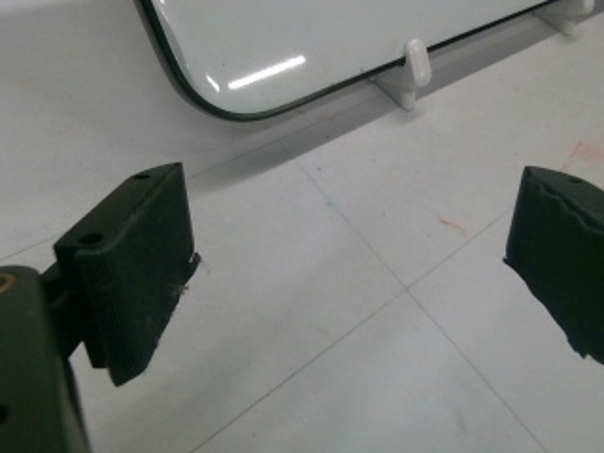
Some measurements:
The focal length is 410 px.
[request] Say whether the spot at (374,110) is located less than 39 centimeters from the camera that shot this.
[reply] yes
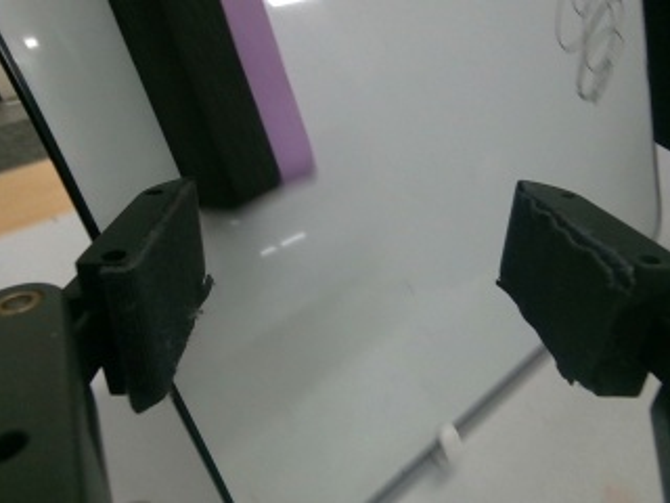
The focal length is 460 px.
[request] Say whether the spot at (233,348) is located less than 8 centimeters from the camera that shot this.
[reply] no
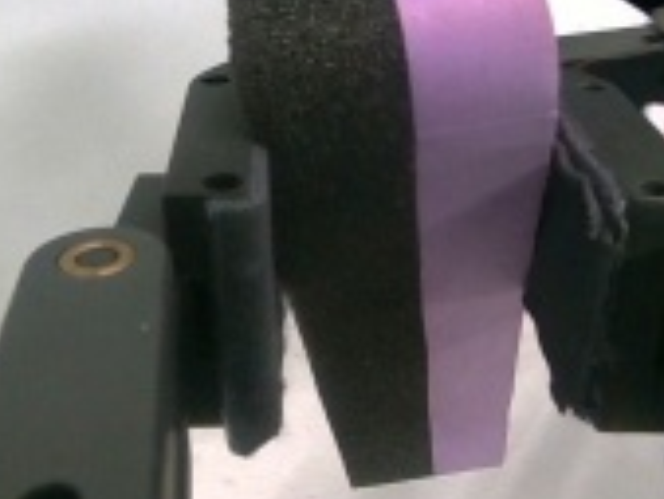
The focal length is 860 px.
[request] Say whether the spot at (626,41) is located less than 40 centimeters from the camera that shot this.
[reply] yes
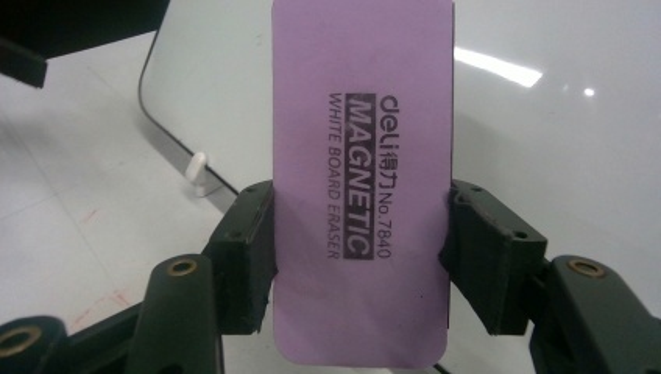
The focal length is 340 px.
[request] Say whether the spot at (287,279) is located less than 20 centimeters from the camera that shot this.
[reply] yes
